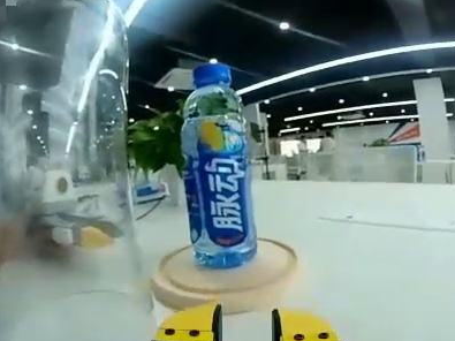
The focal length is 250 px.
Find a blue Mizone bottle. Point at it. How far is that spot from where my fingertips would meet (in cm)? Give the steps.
Where the fingertips would meet: at (268, 289), depth ~ 12.8 cm
Blue Mizone bottle: at (213, 129), depth ~ 21.4 cm
Ahead = object depth - fingertip depth = 21.4 - 12.8 = 8.6 cm
Right of the fingertips ~ -4.2 cm
Down from the fingertips ~ -11.0 cm
Distance = sqrt(ahead**2 + right**2 + down**2) = sqrt(8.6**2 + (-4.2)**2 + (-11.0)**2) = 14.6 cm
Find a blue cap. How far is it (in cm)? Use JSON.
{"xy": [211, 73], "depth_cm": 22.5}
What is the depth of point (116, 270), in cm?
26.6
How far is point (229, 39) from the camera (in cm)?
305.1
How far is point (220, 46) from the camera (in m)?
3.22
